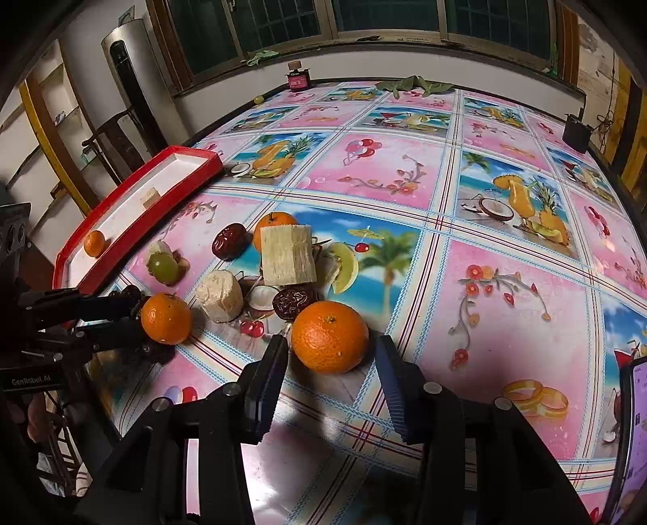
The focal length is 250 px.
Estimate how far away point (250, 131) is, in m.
0.362
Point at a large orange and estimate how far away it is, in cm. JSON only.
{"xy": [330, 337], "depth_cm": 10.6}
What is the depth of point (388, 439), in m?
0.099
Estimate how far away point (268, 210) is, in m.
0.214
